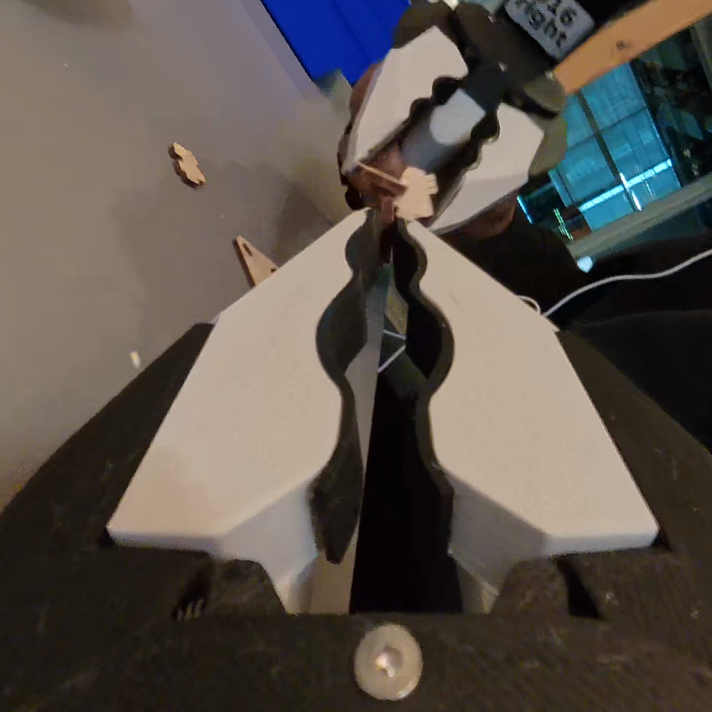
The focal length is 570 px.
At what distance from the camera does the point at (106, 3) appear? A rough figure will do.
0.22 metres

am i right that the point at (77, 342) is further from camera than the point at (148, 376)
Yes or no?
Yes

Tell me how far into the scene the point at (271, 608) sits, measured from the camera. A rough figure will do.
0.06 metres

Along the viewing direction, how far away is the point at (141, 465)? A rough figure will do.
0.08 metres

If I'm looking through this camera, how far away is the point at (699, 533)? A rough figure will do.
0.07 metres

